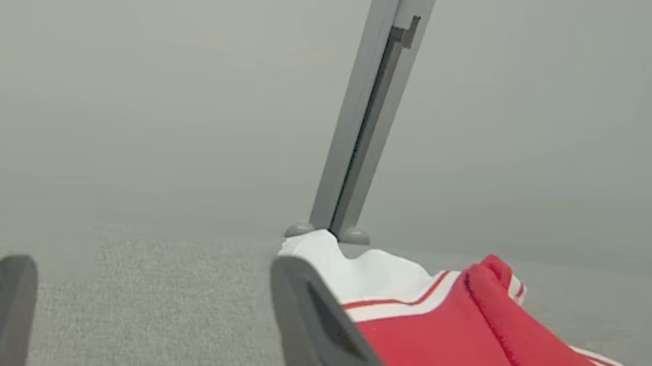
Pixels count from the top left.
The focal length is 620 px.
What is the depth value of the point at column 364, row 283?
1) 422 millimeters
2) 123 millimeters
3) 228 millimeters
1
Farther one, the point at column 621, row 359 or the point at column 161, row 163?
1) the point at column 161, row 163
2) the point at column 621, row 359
1
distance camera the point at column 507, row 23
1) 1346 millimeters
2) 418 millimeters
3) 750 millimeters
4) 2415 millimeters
3
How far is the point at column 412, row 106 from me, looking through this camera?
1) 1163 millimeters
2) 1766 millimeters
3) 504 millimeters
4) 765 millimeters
4
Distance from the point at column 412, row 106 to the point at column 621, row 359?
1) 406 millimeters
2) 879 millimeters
1
